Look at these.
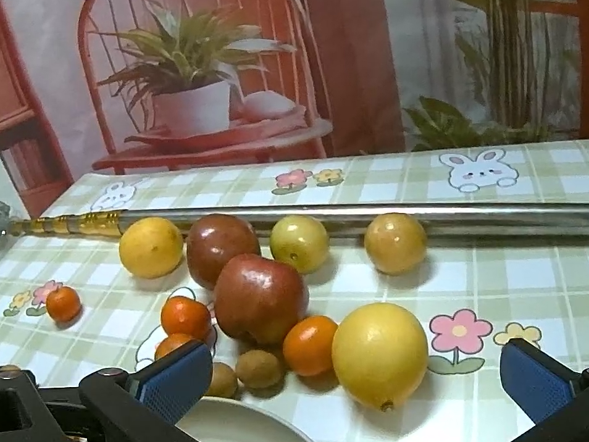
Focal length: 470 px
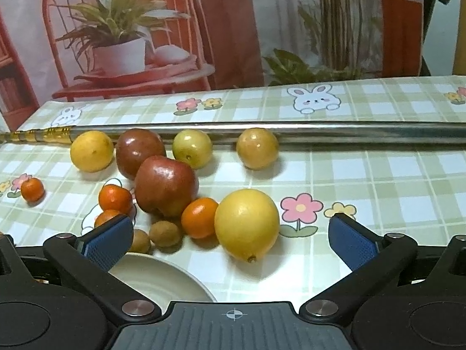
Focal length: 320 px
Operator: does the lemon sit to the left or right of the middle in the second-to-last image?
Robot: left
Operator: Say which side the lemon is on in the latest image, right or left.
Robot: left
